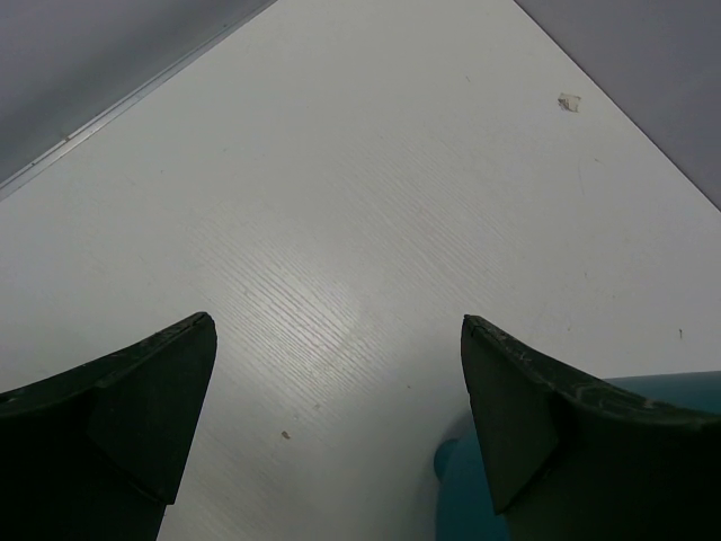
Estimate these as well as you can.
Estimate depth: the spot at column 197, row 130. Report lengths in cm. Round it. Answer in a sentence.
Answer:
The depth of the spot at column 197, row 130 is 34 cm.
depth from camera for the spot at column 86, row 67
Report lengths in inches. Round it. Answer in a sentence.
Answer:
In camera coordinates, the spot at column 86, row 67 has a depth of 13 in.
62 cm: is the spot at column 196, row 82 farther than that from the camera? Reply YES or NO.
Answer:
NO
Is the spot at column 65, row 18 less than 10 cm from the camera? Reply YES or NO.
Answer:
NO
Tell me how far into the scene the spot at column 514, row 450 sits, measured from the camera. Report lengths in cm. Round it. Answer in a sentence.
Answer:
The spot at column 514, row 450 is at a depth of 10 cm.
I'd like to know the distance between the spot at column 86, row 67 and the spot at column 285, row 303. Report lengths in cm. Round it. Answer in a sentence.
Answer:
The direct distance between the spot at column 86, row 67 and the spot at column 285, row 303 works out to 23 cm.
